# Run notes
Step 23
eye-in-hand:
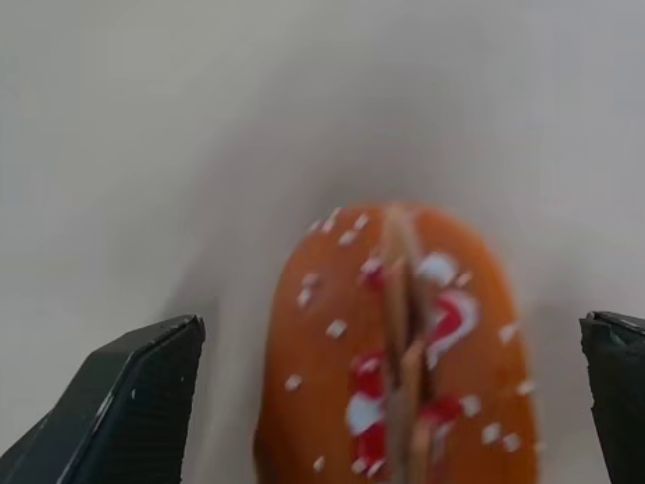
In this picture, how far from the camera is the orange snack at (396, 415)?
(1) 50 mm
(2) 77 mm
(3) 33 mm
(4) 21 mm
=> 2
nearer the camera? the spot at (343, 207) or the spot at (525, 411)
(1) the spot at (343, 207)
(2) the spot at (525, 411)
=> 2
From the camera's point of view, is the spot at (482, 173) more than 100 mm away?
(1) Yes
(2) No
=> 1
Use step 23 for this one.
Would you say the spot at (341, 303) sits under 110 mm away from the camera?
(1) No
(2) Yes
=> 2
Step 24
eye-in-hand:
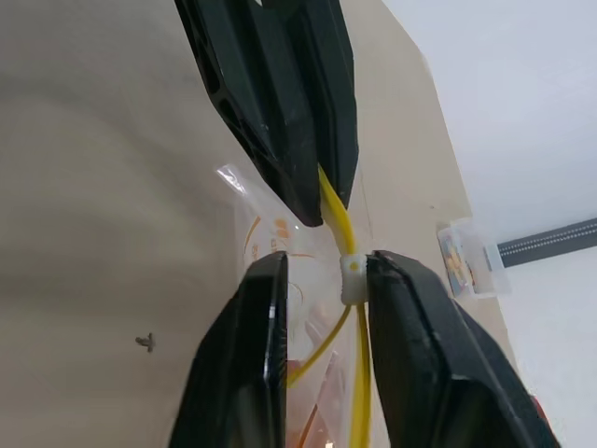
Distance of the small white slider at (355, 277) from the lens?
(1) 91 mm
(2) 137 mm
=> 1
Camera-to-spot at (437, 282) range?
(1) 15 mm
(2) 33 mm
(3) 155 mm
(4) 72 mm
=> 4
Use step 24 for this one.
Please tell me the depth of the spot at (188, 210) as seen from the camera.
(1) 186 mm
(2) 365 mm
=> 1
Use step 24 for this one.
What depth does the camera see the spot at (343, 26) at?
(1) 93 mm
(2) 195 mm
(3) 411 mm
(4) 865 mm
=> 1
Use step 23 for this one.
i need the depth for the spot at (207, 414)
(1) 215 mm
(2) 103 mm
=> 2
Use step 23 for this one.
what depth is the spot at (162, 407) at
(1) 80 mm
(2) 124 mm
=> 1
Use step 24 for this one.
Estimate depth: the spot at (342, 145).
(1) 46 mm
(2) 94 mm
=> 2
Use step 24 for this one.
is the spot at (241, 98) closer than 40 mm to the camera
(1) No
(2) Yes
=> 1
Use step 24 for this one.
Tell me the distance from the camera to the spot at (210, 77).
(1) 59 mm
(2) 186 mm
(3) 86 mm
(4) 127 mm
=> 3
